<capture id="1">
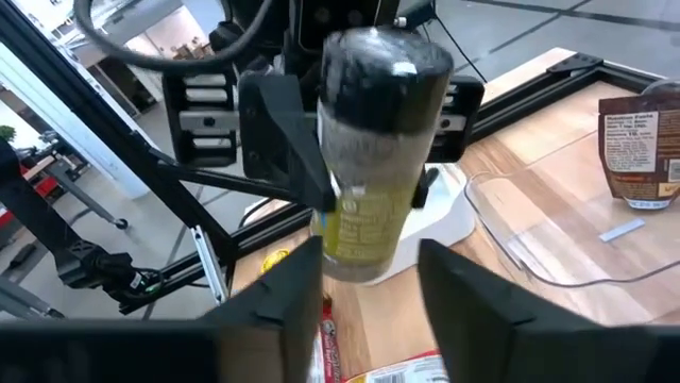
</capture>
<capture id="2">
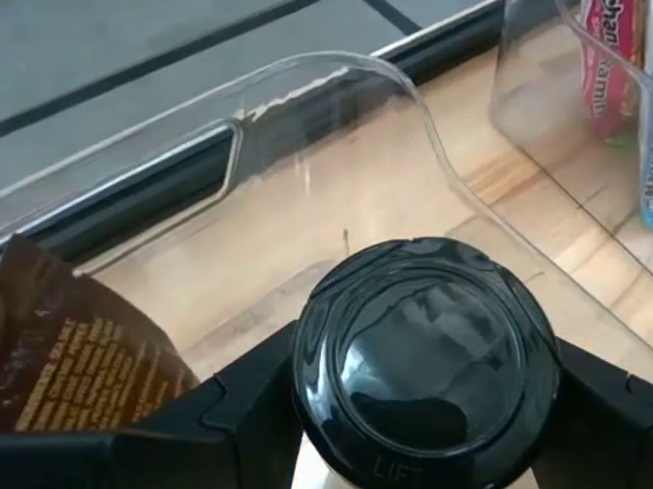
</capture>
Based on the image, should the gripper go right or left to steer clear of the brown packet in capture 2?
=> right
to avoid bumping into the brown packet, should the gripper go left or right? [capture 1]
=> left
